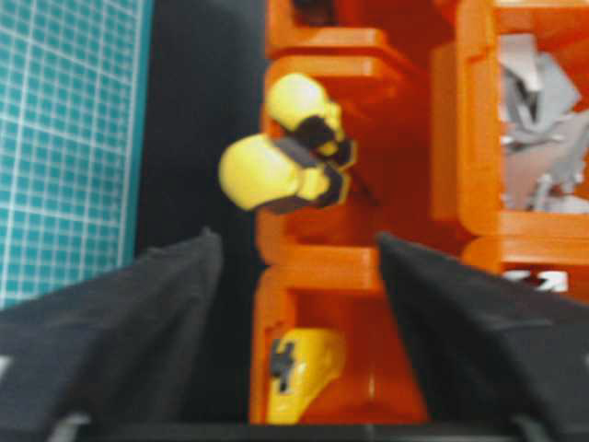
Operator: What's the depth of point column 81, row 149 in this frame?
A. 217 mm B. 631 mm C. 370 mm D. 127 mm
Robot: C. 370 mm
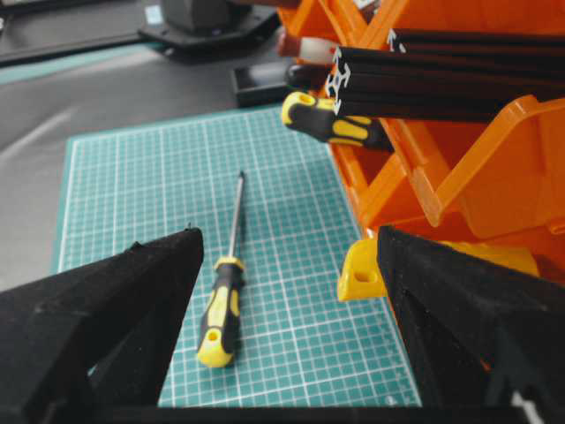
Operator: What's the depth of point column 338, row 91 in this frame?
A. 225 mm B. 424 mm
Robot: A. 225 mm
